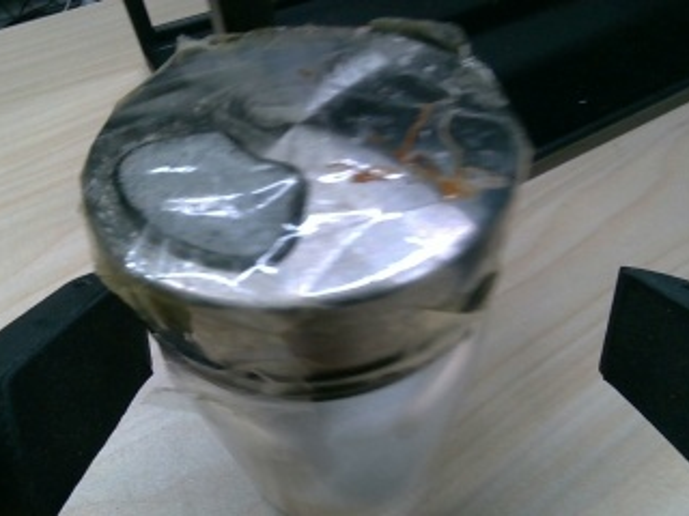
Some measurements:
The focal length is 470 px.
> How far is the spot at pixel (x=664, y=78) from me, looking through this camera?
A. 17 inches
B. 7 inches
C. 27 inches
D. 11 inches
D.
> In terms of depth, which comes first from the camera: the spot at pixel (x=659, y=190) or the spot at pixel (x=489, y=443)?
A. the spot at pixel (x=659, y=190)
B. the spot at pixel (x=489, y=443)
B.
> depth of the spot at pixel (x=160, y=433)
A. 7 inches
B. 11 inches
A.
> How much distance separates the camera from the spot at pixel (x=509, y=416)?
6 inches
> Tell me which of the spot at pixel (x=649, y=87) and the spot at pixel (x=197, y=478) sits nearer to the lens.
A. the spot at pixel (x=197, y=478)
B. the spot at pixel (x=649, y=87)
A.
